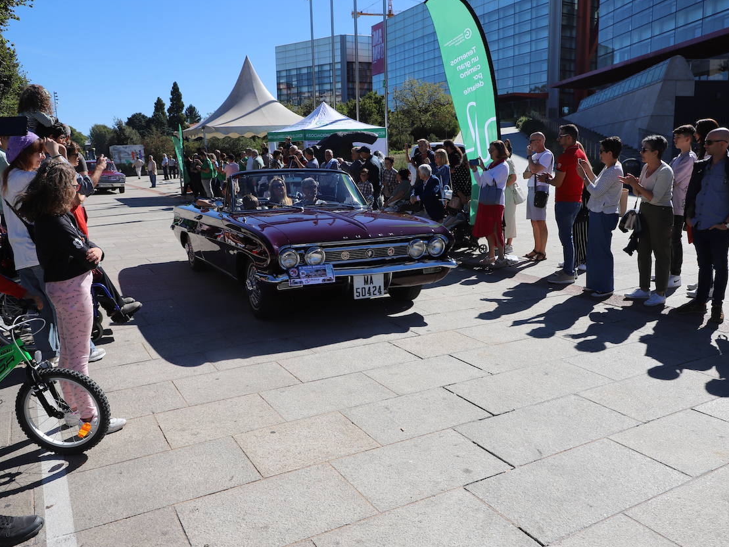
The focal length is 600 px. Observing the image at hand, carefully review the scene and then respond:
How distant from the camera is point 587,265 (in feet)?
22.9

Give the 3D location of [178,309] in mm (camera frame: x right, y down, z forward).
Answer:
(-2081, 403, 6813)

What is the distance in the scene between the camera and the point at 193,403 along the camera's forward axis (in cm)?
417

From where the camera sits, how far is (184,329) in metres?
6.04

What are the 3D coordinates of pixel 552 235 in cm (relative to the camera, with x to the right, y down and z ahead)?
(386, -79, 1210)

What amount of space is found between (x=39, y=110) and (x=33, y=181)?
80.9 inches

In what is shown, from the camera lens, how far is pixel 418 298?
7.13 m

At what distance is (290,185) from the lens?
710cm

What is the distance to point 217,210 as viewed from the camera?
7.14m

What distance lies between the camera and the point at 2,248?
518cm

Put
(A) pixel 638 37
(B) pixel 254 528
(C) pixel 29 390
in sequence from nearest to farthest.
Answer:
1. (B) pixel 254 528
2. (C) pixel 29 390
3. (A) pixel 638 37

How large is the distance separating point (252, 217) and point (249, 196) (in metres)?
0.54

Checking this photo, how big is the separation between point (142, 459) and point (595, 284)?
5392 mm

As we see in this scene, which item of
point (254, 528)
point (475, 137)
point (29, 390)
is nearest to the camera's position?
point (254, 528)

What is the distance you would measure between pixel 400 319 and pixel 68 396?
341cm

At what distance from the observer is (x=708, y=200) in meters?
5.63

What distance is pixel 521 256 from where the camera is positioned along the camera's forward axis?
32.1 ft

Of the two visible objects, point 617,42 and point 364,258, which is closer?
point 364,258

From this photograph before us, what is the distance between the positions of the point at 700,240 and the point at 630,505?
392cm

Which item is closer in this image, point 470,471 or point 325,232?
point 470,471

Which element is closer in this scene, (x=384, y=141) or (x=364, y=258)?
(x=364, y=258)

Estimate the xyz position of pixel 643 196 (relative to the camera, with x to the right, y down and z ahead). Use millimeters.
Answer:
(2999, -823, 6289)

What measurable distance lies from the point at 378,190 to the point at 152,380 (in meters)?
9.31
